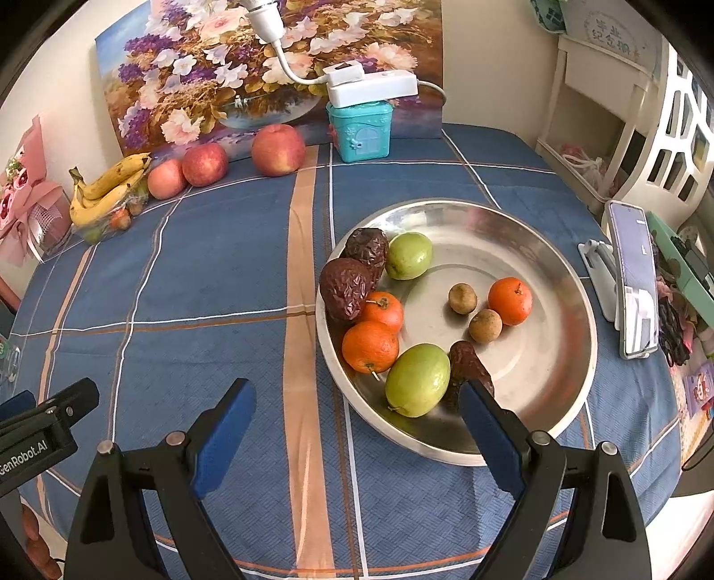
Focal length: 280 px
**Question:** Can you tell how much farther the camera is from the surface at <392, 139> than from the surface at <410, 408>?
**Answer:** 22.5 cm.

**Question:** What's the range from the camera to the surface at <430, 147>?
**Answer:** 36.0 cm.

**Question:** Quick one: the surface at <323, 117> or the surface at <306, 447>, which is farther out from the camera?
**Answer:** The surface at <323, 117>.

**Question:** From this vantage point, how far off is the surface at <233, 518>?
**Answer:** 13.6 cm.

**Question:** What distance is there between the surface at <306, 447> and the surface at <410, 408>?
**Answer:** 7.6 cm.

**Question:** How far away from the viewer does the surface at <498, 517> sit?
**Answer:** 12.6 cm.

